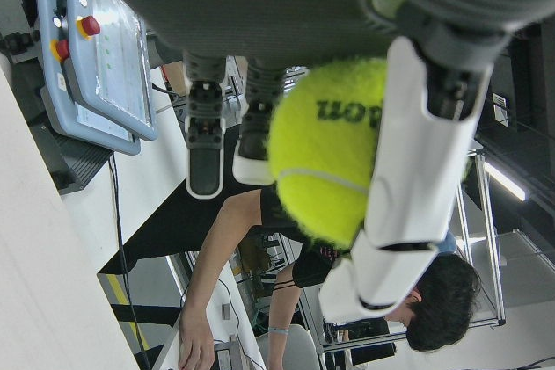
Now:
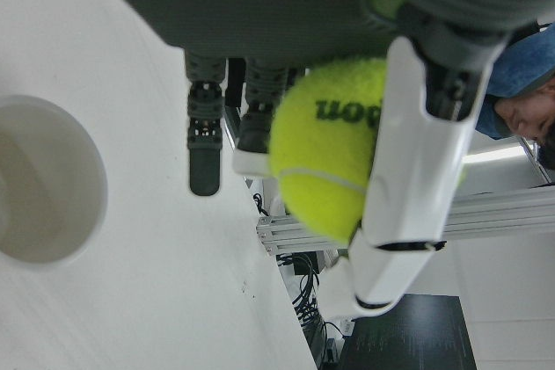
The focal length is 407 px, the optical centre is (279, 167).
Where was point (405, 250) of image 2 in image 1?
on the gripper
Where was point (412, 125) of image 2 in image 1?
moved
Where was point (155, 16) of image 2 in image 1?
on the gripper
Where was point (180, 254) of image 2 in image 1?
out of view
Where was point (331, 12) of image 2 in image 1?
on the gripper
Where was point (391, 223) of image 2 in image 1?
moved
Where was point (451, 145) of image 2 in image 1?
on the gripper
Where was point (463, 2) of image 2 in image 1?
on the gripper
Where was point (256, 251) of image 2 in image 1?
out of view
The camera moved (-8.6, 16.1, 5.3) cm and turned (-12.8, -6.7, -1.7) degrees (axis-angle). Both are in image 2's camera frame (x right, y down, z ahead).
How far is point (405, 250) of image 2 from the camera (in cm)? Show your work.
In image 1: it moves with the camera, so can't triangulate
Depth ≈ 9.2 cm
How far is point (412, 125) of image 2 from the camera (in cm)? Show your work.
In image 1: it moved, so can't triangulate
Depth ≈ 7.9 cm
